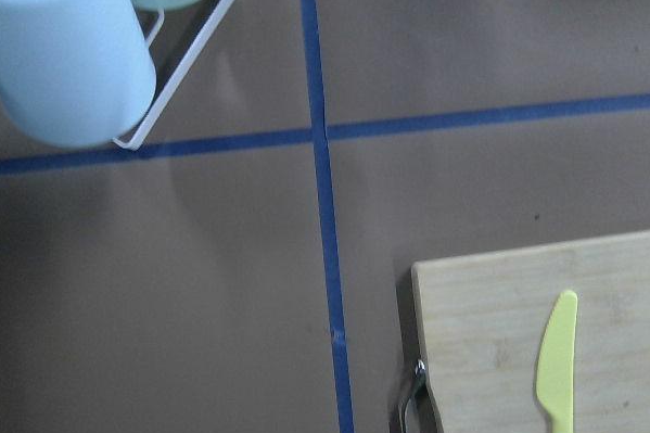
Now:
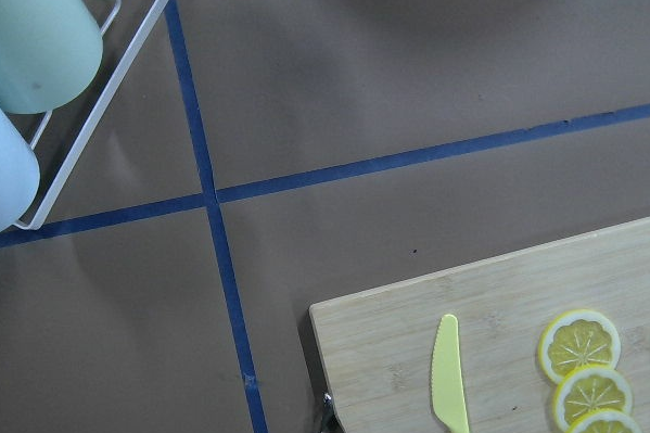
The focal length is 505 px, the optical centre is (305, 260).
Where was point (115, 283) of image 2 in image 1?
[208, 215]
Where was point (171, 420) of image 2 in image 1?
[251, 366]
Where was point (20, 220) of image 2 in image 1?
[120, 138]
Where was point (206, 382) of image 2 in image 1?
[292, 331]
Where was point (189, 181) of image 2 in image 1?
[298, 113]
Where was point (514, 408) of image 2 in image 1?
[627, 403]
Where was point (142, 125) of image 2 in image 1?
[255, 46]
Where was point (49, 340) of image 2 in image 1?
[135, 266]
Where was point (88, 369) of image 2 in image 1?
[171, 302]
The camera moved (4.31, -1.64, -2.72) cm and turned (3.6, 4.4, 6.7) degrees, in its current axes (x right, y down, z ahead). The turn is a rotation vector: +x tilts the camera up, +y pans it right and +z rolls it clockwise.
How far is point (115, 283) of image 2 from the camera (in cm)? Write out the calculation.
Same point in image 1: (208, 215)
Lens distortion: small
Corrected for the turn = (208, 215) rotated by (-3.6, -4.4, -6.7) degrees = (165, 260)
Parallax in x = 165 - 115 = 50 px
Pixels from centre = 165 - 305 = -140 px
Depth = (focal length · move right - pixels from centre · move ahead) / parallax = (505 · 4.31 - (-140) · (-2.72)) / 50 = (2176.55 - 380.8) / 50 = 1795.75 / 50 = 35.9 cm
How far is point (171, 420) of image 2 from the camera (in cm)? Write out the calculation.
Same point in image 1: (251, 366)
Lens distortion: small
Corrected for the turn = (251, 366) rotated by (-3.6, -4.4, -6.7) degrees = (225, 409)
Parallax in x = 225 - 171 = 54 px
Pixels from centre = 225 - 305 = -80 px
Depth = (focal length · move right - pixels from centre · move ahead) / parallax = (505 · 4.31 - (-80) · (-2.72)) / 54 = (2176.55 - 217.6) / 54 = 1958.95 / 54 = 36.3 cm
